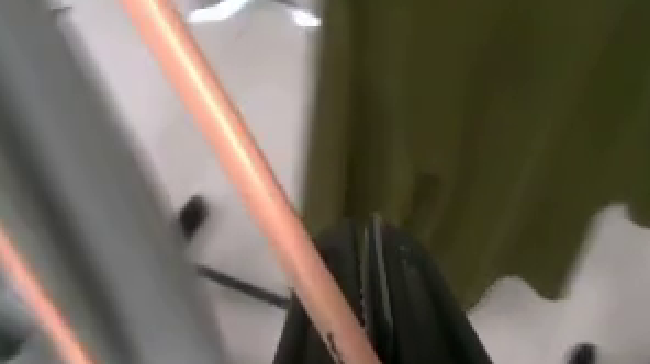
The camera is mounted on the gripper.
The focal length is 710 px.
Checking: how far is the point at (648, 354) from my camera right now?
Answer: It's about 1185 mm away.
In this picture, how far from the camera is the point at (503, 242)?
Answer: About 660 mm from the camera.
Tell me how far into the scene the point at (444, 134) sits, measured from the camera.
Answer: 489 mm, roughly.
I want to know how far the point at (492, 194) is from the camera.
Answer: Looks like 576 mm.
Could you work out the distance between the point at (503, 242) and the point at (648, 354)?
Answer: Just about 689 mm.
Who's farther from the camera here, the point at (387, 66) or the point at (585, 351)?
Answer: Looks like the point at (585, 351).
What depth would a depth sensor at the camera report for the point at (629, 310)?
Answer: 1240 mm, roughly.
